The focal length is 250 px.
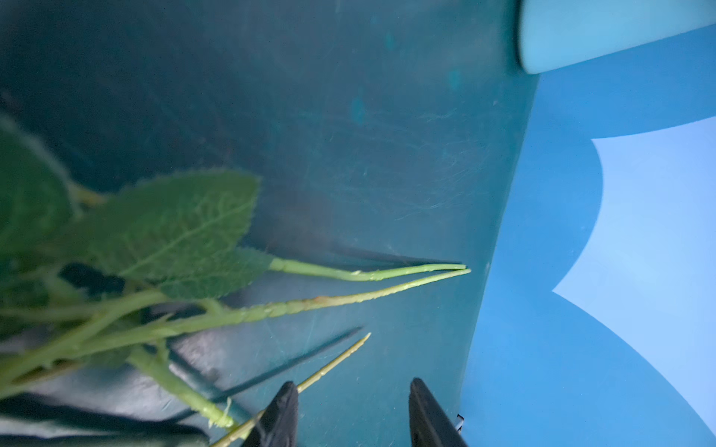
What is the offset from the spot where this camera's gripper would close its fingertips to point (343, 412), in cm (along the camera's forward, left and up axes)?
(9.8, 0.7, -7.1)

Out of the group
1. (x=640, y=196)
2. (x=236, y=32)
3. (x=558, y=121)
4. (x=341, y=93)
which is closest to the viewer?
(x=236, y=32)

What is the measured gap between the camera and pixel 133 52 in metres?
0.077

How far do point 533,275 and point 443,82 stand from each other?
1.033 ft

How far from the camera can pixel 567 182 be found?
0.357 m

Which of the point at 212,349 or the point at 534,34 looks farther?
the point at 534,34

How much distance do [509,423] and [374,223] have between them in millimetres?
425

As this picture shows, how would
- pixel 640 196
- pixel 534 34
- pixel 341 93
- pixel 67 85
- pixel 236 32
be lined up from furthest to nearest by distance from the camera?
pixel 640 196 → pixel 534 34 → pixel 341 93 → pixel 236 32 → pixel 67 85

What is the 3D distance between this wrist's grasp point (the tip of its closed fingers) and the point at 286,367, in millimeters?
65

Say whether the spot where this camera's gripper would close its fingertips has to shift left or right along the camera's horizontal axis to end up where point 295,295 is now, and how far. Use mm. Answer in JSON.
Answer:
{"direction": "left", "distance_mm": 32}

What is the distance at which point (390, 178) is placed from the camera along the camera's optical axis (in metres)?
0.174

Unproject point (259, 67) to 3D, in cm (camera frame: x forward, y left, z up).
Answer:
(10.3, 3.8, 6.7)

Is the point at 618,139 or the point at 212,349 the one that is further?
the point at 618,139

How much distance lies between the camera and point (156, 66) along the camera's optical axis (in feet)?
0.267

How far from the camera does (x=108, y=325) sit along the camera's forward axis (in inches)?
3.29

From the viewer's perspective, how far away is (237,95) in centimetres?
9.9

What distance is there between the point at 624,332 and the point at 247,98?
477 mm

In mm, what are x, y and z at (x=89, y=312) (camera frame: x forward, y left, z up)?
(79, 83, -20)

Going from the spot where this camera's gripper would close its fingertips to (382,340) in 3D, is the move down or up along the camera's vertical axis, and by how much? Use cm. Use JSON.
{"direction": "down", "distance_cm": 2.6}

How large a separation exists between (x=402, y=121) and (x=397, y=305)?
0.136 meters

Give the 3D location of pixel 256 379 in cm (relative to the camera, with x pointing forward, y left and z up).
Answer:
(13.3, 5.1, -6.7)

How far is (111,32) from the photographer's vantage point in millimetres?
73

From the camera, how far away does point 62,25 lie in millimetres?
67

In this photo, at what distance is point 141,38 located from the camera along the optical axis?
0.078m

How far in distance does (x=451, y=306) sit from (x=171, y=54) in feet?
1.030

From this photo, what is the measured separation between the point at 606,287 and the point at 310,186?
421 millimetres

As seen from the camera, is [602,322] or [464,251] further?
[602,322]
